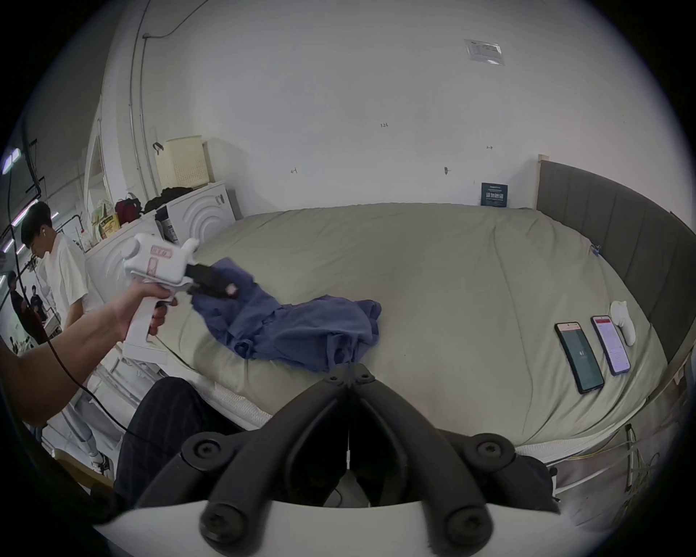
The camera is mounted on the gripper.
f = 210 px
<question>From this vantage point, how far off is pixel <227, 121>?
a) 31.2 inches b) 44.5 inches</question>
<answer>b</answer>
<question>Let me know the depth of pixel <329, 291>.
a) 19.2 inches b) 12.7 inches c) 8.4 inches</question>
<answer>a</answer>
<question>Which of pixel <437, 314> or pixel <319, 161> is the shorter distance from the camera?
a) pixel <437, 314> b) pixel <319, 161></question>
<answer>a</answer>
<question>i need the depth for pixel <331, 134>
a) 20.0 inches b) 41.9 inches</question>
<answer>b</answer>
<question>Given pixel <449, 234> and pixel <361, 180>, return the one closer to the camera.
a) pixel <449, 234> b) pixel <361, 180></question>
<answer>a</answer>
